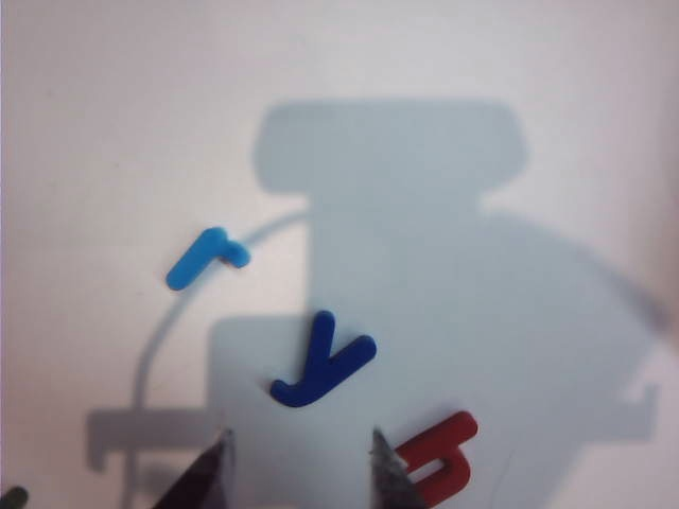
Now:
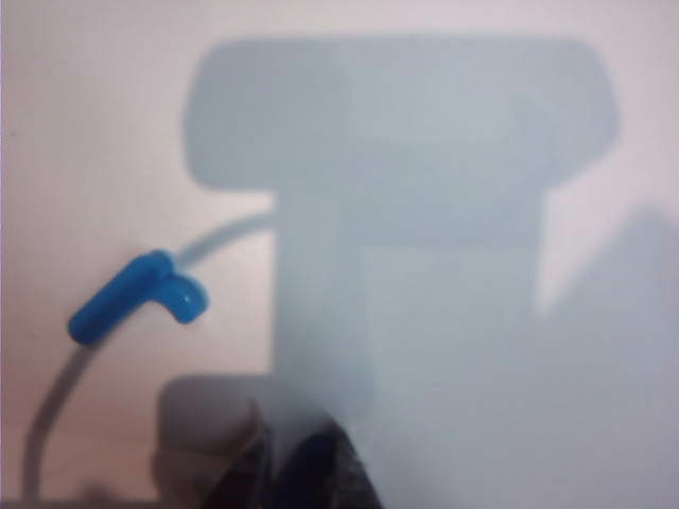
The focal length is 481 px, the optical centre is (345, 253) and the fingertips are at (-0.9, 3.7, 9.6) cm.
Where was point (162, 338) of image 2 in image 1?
[230, 290]
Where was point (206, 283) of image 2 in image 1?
[254, 251]
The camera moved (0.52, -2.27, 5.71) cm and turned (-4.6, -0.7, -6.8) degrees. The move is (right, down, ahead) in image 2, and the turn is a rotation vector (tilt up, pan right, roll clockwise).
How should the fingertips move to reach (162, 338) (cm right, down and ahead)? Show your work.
Match in image 1: (230, 290)
Lens distortion: small
Without the rotation = (230, 290) rotated by (4.6, 0.7, 6.8) degrees = (235, 238)
Shift in y = 238 - 338 = -100 px
Pixels from centre = 238 - 253 = -15 px
Depth = (focal length * move down - pixels from centre * move ahead) / shift = (481 * (-2.27) - (-15) * 5.71) / (-100) = (-1091.87 - (-85.65)) / (-100) = -1006.22 / (-100) = 10.1 cm
Right of the camera = (x - centre x) * depth / focal length = (162 - 345) * 10.1 / 481 = -3.8 cm
Down from the camera = (y - centre y) * depth / focal length = (338 - 253) * 10.1 / 481 = 1.8 cm
Offset = (right, down, depth) - fingertips = (-3.8, 1.8, 10.1) - (-0.9, 3.7, 9.6) = (-2.9, -1.9, 0.5) cm
Would closing now pinch that exact spot? maybe
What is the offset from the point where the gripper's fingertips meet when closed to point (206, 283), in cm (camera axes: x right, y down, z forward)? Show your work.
Match in image 1: (254, 251)
Lens distortion: small
Without the rotation = (254, 251) rotated by (4.6, 0.7, 6.8) degrees = (263, 202)
Shift in y = 202 - 283 = -81 px
Pixels from centre = 202 - 253 = -51 px
Depth = (focal length * move down - pixels from centre * move ahead) / shift = (481 * (-2.27) - (-51) * 5.71) / (-81) = (-1091.87 - (-291.21)) / (-81) = -800.66 / (-81) = 9.9 cm
Right of the camera = (x - centre x) * depth / focal length = (206 - 345) * 9.9 / 481 = -2.9 cm
Down from the camera = (y - centre y) * depth / focal length = (283 - 253) * 9.9 / 481 = 0.6 cm
Offset = (right, down, depth) - fingertips = (-2.9, 0.6, 9.9) - (-0.9, 3.7, 9.6) = (-2.0, -3.1, 0.3) cm
Would closing now pinch that exact spot? no
